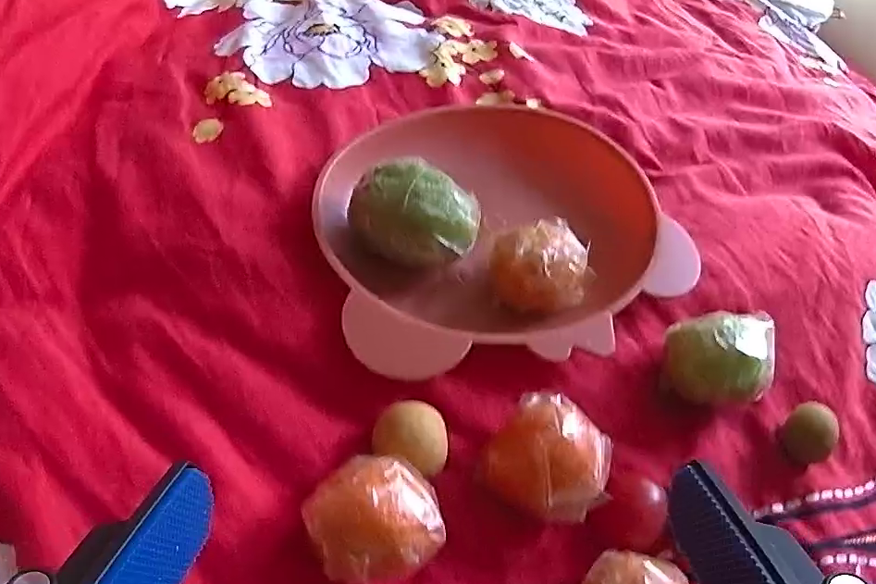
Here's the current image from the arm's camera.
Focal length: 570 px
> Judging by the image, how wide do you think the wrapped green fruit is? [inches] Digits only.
2.0
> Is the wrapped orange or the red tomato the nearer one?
red tomato
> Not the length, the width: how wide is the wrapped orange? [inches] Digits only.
1.7
